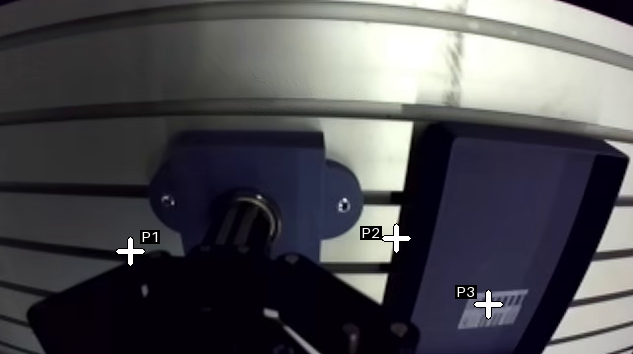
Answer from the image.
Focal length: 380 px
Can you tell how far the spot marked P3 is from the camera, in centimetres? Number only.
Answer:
24.0
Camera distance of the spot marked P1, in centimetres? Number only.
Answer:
22.9
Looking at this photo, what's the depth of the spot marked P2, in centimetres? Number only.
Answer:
22.3
